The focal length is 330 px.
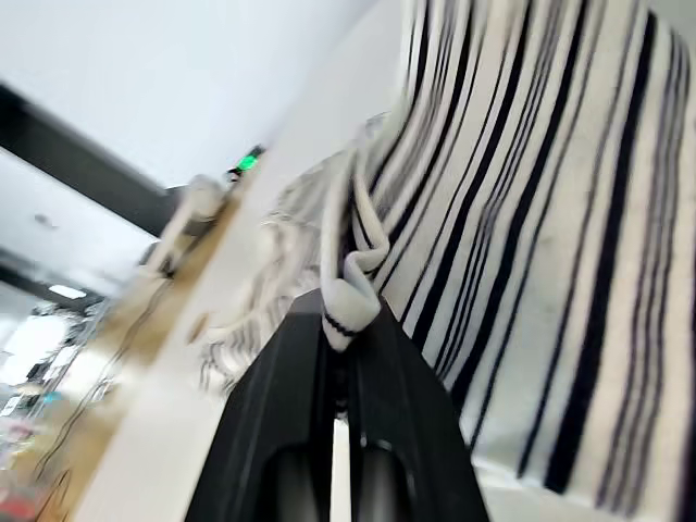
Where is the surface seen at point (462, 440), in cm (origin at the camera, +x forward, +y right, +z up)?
(5.5, 1.9, -2.7)

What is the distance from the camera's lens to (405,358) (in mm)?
62

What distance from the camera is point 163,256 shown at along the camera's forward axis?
72.6 centimetres

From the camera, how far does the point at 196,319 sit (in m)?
0.432

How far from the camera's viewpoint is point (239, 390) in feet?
0.206

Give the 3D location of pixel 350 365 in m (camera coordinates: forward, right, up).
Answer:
(0.063, 0.000, -0.017)

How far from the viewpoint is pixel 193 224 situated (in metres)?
0.723

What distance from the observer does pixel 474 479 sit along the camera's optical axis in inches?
2.00

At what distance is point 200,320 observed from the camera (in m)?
0.412

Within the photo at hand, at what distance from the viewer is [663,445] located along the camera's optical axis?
0.266ft

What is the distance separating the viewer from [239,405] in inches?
2.38
